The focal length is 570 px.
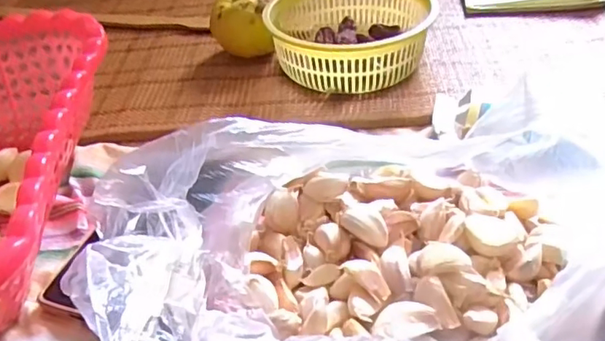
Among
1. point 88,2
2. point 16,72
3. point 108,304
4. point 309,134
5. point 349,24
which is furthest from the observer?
point 88,2

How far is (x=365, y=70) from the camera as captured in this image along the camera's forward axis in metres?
0.505

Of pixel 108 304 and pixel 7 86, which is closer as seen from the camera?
pixel 108 304

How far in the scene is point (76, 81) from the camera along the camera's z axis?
399 mm

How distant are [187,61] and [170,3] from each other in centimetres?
16.6

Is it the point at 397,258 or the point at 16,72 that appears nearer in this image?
the point at 397,258

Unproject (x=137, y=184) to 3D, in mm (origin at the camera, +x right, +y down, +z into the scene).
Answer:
(-89, 8, 307)

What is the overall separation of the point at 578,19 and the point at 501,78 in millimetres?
135

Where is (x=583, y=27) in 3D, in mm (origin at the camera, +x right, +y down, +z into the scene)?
(271, -137, 558)

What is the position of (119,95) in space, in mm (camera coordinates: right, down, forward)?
(-174, -72, 543)

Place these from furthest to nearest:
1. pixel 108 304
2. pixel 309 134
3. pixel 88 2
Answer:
pixel 88 2
pixel 309 134
pixel 108 304

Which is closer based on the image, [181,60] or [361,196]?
[361,196]

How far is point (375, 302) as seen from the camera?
12.32 inches

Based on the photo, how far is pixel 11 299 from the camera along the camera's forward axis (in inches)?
12.74

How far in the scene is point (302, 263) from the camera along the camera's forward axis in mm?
348

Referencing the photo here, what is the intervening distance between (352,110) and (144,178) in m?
0.228

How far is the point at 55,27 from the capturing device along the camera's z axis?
1.569 ft

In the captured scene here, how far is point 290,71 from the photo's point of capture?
52.4 cm

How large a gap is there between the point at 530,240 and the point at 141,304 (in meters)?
0.231

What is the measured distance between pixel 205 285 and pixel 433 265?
127 mm

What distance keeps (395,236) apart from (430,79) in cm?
21.3

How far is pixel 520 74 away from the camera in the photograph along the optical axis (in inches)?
20.05

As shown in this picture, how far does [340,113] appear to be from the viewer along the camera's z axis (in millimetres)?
483
